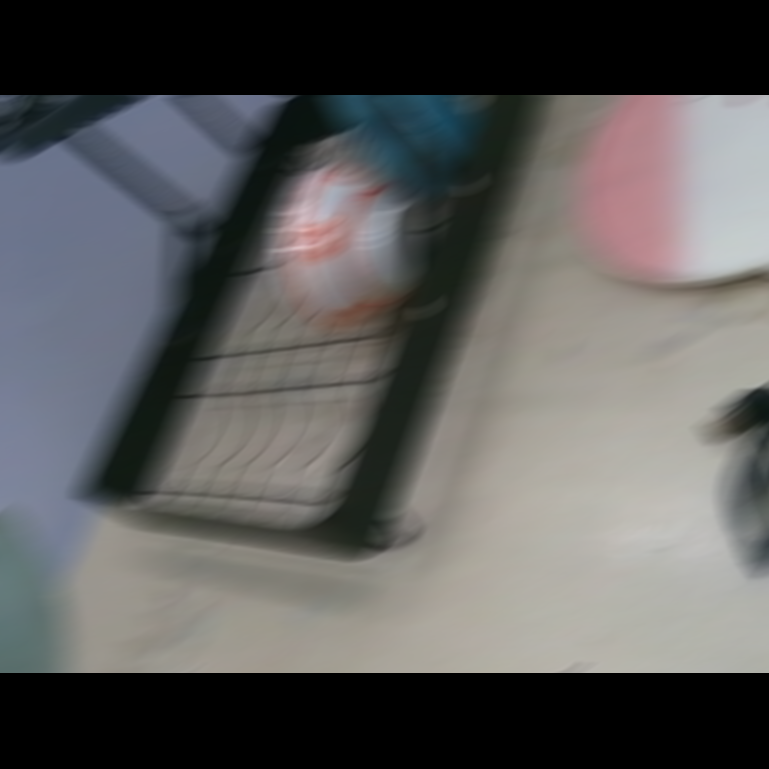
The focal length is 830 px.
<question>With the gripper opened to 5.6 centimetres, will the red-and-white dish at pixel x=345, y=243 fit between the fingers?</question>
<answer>nope</answer>
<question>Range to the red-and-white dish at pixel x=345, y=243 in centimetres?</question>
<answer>approximately 52.8 centimetres</answer>
